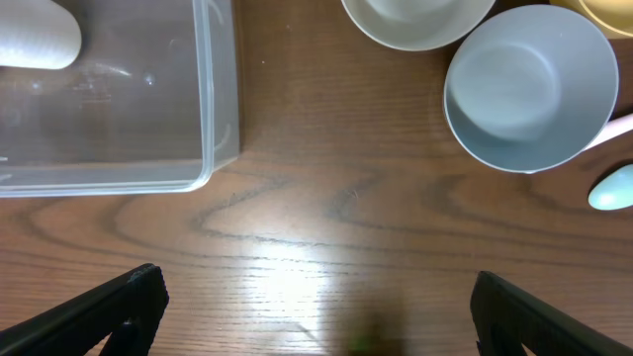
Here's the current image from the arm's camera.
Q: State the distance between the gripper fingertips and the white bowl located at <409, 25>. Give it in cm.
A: roughly 25.8 cm
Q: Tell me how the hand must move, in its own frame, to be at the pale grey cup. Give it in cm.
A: right 18.4 cm / up 2.7 cm / forward 20.8 cm
